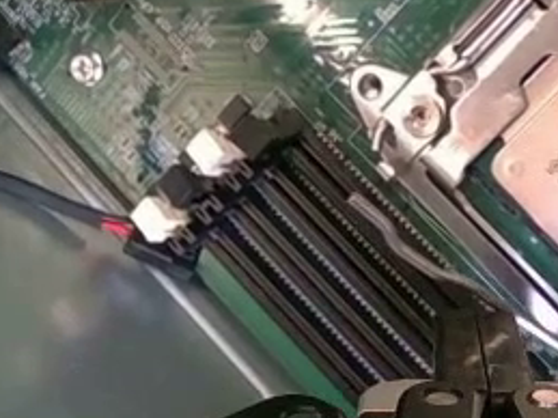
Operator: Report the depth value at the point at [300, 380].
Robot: The point at [300, 380] sits about 199 mm away.
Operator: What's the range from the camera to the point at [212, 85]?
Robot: 192 mm from the camera.
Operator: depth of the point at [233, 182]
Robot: About 178 mm.
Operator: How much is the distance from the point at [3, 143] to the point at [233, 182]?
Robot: Close to 59 mm.
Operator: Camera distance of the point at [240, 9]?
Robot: I'd say 184 mm.
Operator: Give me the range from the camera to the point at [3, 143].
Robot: About 203 mm.
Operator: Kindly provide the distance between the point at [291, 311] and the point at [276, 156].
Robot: Roughly 36 mm.
